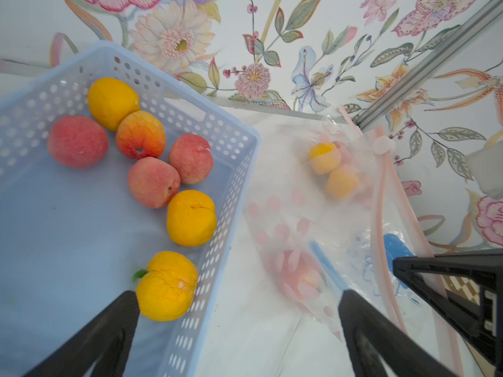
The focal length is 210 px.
which way to nudge the arm for the round red peach at x=78, y=140, left or right
Answer:
Left.
What's the horizontal offset of the lemon at x=113, y=100 from the tool tip in this view in m?
Answer:
0.162 metres left.
Robot, how far forward along the approach axis is the blue basket at x=48, y=233 from your fingertips in m?
Answer:
0.116 metres.
does the gripper need to shift left to line up with the blue basket at x=48, y=233
Answer:
Yes.
In the wrist cam view, is the lemon at x=113, y=100 up or down from where the gripper points, and by how much in m?
Answer:
0.055 metres up.
